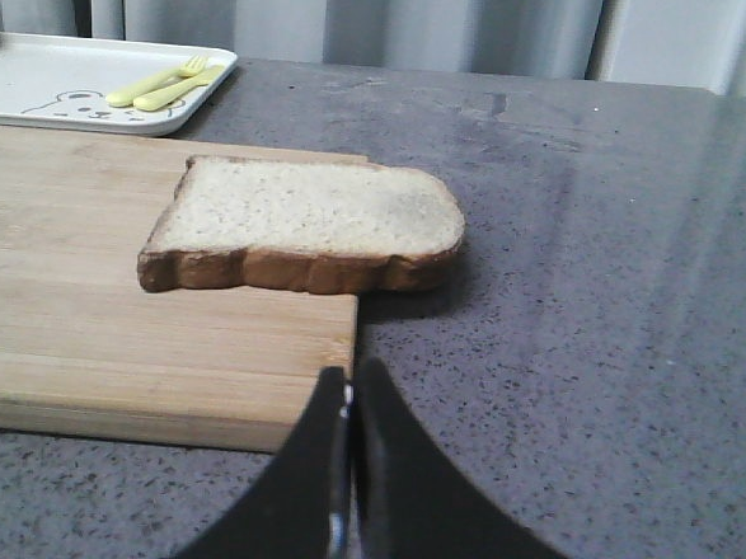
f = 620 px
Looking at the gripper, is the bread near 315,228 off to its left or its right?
Left.
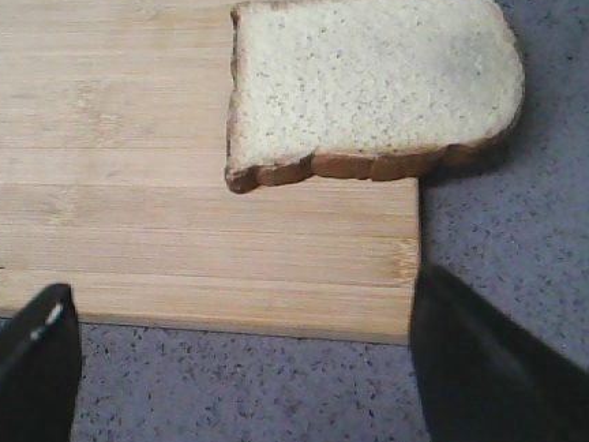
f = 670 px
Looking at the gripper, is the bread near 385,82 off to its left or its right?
Right.
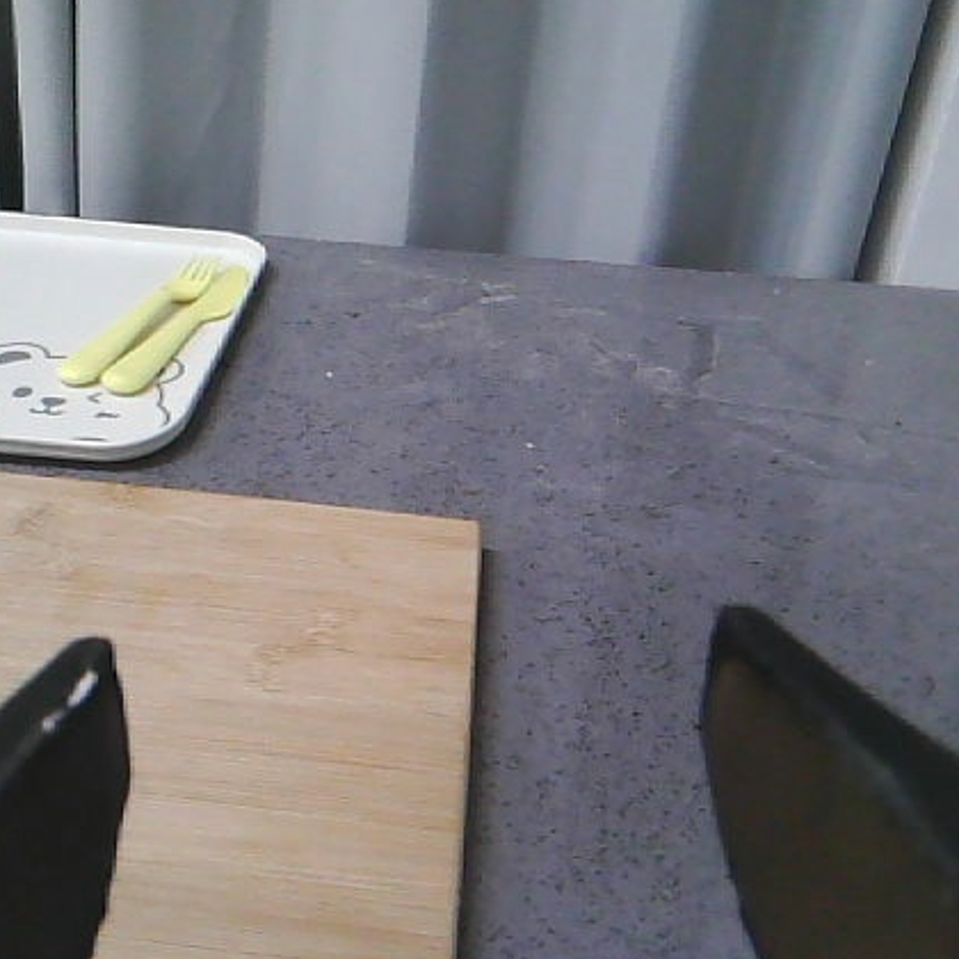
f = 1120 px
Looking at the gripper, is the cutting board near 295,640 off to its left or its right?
Left.
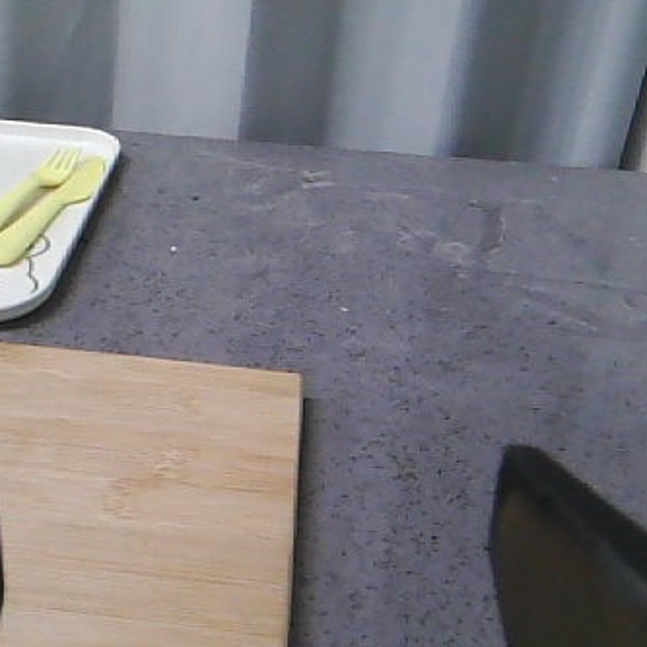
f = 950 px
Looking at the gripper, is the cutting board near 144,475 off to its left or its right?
Left.
